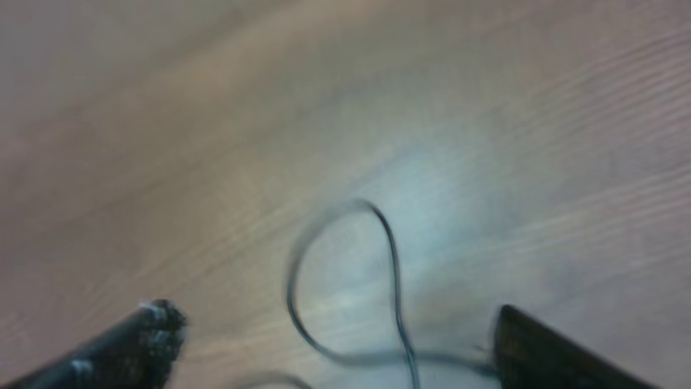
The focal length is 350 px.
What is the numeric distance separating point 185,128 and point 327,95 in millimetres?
191

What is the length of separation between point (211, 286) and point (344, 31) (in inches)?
13.44

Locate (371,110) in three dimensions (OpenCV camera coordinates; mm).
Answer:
(34, -93, 398)

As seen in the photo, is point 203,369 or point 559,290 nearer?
point 559,290

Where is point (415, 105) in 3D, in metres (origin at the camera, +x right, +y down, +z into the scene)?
(0.081, -0.096, 0.389)

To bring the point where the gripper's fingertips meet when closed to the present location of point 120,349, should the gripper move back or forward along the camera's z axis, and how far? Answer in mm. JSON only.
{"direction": "back", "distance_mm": 26}

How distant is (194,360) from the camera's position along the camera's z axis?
14.93 inches

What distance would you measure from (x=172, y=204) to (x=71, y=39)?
0.23 m

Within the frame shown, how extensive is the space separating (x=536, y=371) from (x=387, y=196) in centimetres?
29.9

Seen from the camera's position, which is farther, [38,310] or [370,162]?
[38,310]

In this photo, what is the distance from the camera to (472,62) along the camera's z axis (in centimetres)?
38.5

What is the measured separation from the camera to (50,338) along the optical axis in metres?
0.42

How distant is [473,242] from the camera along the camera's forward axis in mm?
344

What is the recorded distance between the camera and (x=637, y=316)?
0.30 meters

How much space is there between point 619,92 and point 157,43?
0.54m

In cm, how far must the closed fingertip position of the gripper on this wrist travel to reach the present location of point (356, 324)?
27.5

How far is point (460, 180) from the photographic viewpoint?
0.36 meters

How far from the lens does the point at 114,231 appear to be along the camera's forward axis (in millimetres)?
439

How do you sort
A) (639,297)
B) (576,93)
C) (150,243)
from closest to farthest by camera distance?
(639,297) → (576,93) → (150,243)

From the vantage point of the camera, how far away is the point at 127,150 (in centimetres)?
46.3

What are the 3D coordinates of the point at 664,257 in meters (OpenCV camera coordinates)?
(0.285, 0.058, 0.307)

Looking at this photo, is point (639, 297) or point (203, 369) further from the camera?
point (203, 369)

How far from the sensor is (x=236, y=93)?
1.459 feet

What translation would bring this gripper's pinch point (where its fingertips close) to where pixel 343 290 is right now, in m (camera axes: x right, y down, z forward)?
(0.002, 0.066, 0.267)

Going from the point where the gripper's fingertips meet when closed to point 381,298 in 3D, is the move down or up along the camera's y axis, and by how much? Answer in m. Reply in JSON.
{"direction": "down", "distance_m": 0.072}

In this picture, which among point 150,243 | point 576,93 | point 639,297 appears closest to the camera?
point 639,297

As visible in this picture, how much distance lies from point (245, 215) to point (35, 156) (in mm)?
352
